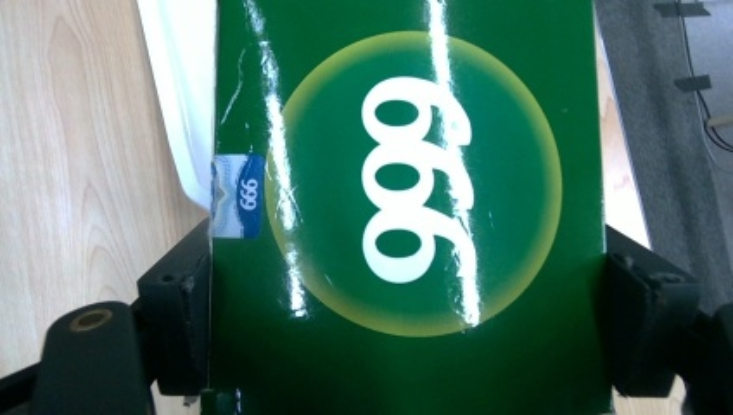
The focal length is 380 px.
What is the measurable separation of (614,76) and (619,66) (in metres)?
0.04

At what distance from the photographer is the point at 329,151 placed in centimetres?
7.4

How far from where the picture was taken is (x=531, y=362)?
7.4 centimetres

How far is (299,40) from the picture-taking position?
0.245 ft

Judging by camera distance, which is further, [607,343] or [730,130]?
[730,130]

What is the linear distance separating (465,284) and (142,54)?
0.32m

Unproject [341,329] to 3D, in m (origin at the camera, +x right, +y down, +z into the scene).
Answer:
(-0.005, 0.024, 0.073)

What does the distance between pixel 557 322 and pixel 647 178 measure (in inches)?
53.03

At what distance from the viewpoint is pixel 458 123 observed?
0.07 metres

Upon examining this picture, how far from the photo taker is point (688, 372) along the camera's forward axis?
0.211ft

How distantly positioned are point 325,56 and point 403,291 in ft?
0.16

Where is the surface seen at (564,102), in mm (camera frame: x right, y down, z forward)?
(40, -21, 76)

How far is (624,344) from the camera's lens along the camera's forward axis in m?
0.07

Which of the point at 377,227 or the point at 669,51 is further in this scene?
the point at 669,51

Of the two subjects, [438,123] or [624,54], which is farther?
[624,54]

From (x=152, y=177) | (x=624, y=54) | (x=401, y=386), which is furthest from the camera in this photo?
(x=624, y=54)

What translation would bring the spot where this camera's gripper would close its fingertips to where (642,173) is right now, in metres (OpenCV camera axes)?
(0.832, -0.108, 1.022)

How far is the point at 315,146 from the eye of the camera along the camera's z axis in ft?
0.24

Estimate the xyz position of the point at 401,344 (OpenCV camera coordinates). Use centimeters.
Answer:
(0.7, 2.7, 7.3)

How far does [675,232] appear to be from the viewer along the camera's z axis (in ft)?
3.76

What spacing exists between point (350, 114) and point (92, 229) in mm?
279

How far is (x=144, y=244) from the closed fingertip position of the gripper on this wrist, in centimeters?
23.9

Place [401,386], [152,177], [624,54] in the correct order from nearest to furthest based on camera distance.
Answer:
[401,386] → [152,177] → [624,54]

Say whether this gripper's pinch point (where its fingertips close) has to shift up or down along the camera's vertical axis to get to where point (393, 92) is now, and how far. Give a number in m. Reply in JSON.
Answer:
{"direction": "up", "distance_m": 0.029}

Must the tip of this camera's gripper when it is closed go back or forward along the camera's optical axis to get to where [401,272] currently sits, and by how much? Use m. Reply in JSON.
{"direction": "back", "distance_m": 0.039}

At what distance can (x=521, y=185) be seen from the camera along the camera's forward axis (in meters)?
0.07
